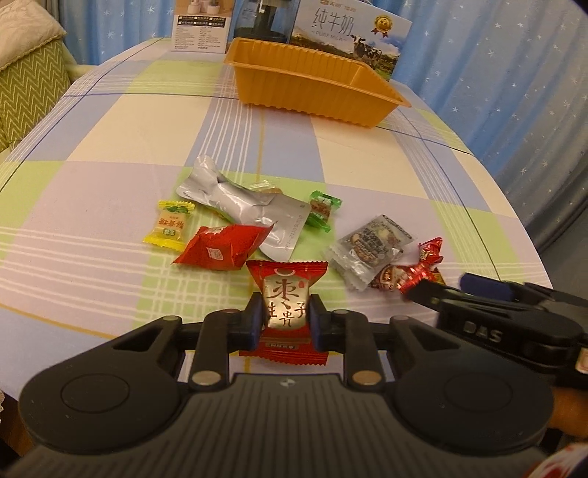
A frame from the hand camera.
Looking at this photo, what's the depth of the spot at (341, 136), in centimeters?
around 36.5 cm
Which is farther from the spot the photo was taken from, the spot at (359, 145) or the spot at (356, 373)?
the spot at (359, 145)
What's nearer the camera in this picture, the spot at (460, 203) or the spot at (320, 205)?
the spot at (320, 205)
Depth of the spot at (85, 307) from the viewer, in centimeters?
around 14.7 cm
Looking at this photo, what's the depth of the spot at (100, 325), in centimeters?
around 14.4 cm
